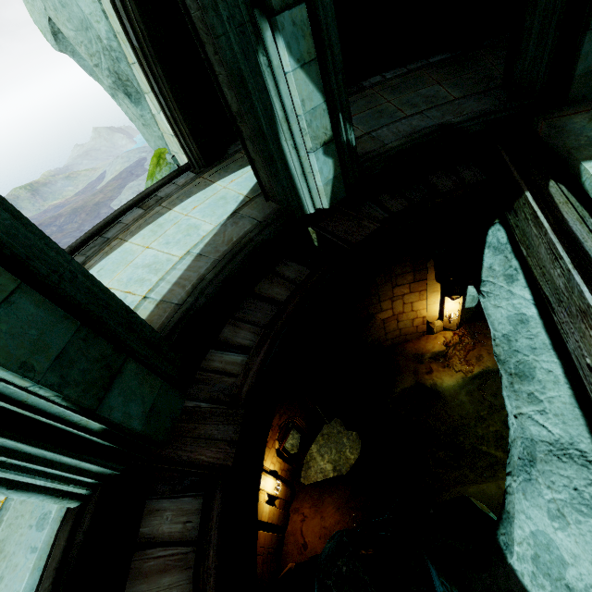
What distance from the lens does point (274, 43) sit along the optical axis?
2668 millimetres

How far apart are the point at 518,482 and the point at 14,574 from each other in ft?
14.6

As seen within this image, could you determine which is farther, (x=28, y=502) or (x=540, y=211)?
(x=540, y=211)

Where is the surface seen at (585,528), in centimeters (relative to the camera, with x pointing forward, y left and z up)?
(256, -250, -202)

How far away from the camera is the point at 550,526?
2.76m

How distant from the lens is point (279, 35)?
2615 mm

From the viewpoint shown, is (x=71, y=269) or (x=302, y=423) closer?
(x=71, y=269)

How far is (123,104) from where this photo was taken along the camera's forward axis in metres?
7.74

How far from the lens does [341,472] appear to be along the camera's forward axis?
1310 cm

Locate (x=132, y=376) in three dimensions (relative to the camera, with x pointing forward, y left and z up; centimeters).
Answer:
(212, 117, -58)

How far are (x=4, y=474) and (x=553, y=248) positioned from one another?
14.7ft

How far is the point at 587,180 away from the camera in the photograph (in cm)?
292

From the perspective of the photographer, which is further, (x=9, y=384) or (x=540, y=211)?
(x=540, y=211)

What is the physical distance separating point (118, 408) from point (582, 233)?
4.06 m

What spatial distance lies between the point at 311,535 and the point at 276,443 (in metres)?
3.65

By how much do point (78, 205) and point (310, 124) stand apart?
57554 millimetres

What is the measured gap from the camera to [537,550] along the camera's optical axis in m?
2.77

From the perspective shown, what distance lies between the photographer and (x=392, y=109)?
16.8 ft

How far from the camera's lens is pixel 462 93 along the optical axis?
4.68 metres

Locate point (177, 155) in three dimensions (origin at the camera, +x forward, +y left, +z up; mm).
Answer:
(6934, 2784, 3283)

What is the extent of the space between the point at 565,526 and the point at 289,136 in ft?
15.1

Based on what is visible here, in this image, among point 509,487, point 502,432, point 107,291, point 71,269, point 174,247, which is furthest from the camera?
point 502,432

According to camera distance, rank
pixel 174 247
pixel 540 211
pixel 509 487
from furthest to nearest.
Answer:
pixel 174 247 > pixel 509 487 > pixel 540 211
